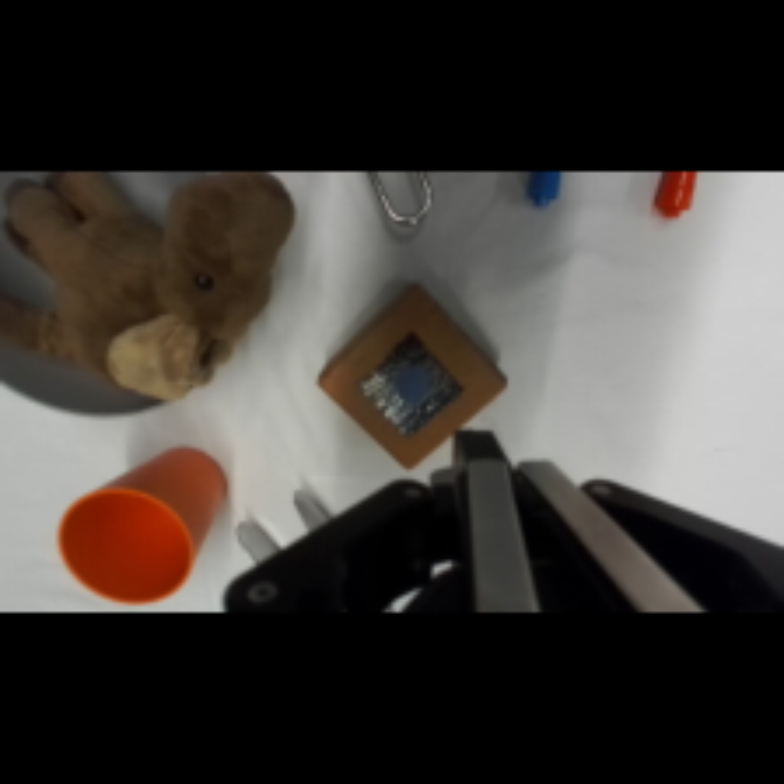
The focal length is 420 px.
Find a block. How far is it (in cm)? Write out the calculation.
Location: (414, 376)
Edges: (361, 426), (462, 333)
Apparent size = √((462 − 361)² + (426 − 333)²) = 137 px
Actual size ≈ 8.8 cm
Depth = focal length × actual size / apparent size = 420 × 8.8 / 137 = 27.0 cm
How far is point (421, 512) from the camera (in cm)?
10.9
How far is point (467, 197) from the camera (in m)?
0.274
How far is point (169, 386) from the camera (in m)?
0.212
